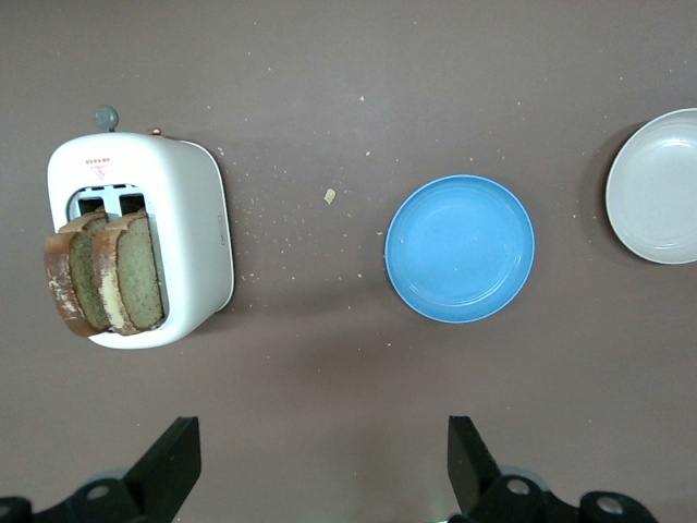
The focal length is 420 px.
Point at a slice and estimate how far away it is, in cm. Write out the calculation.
Pixel: (124, 256)
Endpoints: (117, 220), (136, 333)
Span in the image = sqrt((136 - 117)^2 + (333 - 220)^2) = 115 px
Physical span: about 10.3 cm
Distance = focal length * physical span / span in the image = 420 * 10.3 / 115 = 37.6 cm
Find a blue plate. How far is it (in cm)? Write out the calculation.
Pixel: (461, 236)
Endpoints: (386, 248), (534, 248)
Span in the image = 534 - 386 = 148 px
Physical span: about 19.7 cm
Distance = focal length * physical span / span in the image = 420 * 19.7 / 148 = 55.9 cm
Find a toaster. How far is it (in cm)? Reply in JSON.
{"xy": [122, 173], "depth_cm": 40.6}
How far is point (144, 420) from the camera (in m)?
0.636
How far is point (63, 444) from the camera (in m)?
0.645
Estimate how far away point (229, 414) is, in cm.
63.2
